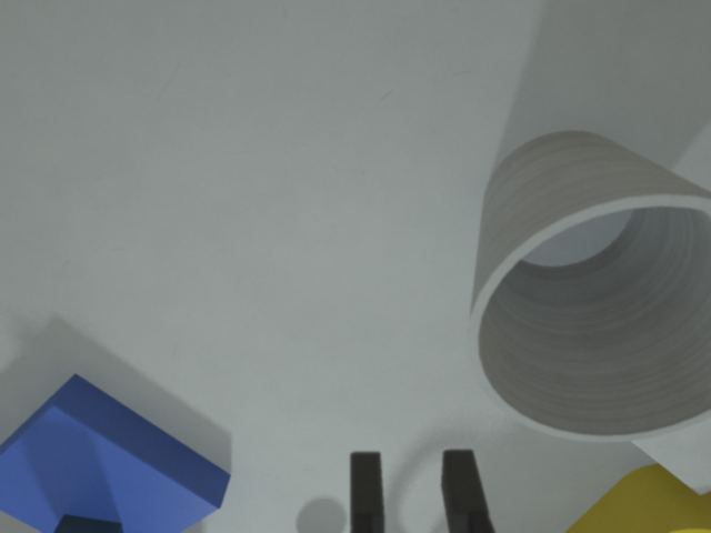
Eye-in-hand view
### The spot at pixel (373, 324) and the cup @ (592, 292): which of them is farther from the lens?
spot at pixel (373, 324)

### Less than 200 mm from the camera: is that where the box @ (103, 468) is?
no

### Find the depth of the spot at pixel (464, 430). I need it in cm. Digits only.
29.0

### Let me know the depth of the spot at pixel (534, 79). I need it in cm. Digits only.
19.3

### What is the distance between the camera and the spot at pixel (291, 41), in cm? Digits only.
19.3

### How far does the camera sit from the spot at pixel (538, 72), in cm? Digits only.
19.2

